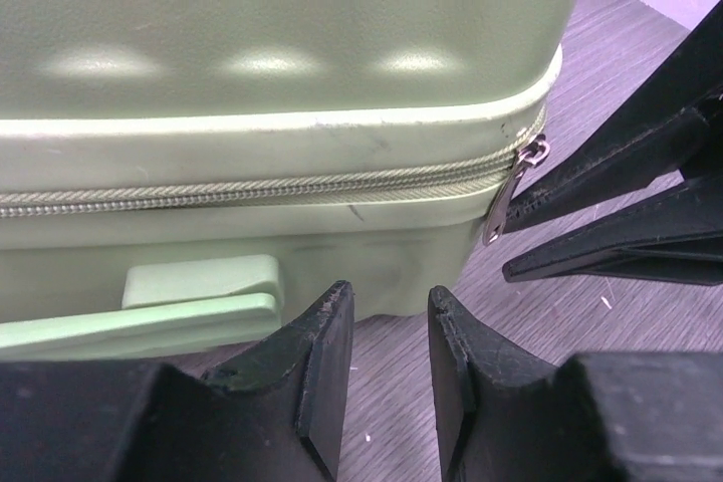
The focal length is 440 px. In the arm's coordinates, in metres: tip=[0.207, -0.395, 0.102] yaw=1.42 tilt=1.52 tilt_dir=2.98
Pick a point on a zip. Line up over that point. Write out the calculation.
Zip: pixel (458, 178)
Going straight down, the gripper lands at: (369, 380)
Offset right in the image ~ 0.014 m
Offset up in the image ~ 0.013 m
Image right, in the arm's axes = (cos(yaw), sin(yaw)) = (cos(1.42), sin(1.42)) = (0.150, 0.989)
Image up, in the arm's axes = (-sin(yaw), cos(yaw)) = (-0.989, 0.150)
Move = offset right * image right + offset up * image up = 0.014 * (0.150, 0.989) + 0.013 * (-0.989, 0.150) = (-0.011, 0.016) m
Goal = tip + move = (0.207, -0.395) + (-0.011, 0.016) = (0.196, -0.379) m
Length of the move = sqrt((-0.011)**2 + 0.016**2) = 0.019 m
Lined up before moving (within 0.02 m)? 0.019 < 0.02, so yes
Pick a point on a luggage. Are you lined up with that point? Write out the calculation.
Luggage: pixel (239, 153)
Going straight down, the gripper lands at: (369, 380)
Offset right in the image ~ -0.041 m
Offset up in the image ~ 0.000 m
Image right, in the arm's axes = (cos(yaw), sin(yaw)) = (cos(1.42), sin(1.42)) = (0.150, 0.989)
Image up, in the arm's axes = (-sin(yaw), cos(yaw)) = (-0.989, 0.150)
Move = offset right * image right + offset up * image up = -0.041 * (0.150, 0.989) + 0.000 * (-0.989, 0.150) = (-0.006, -0.041) m
Goal = tip + move = (0.207, -0.395) + (-0.006, -0.041) = (0.201, -0.436) m
Length of the move = sqrt((-0.006)**2 + (-0.041)**2) = 0.041 m
Lined up (within 0.02 m)? 0.041 >= 0.02, so no
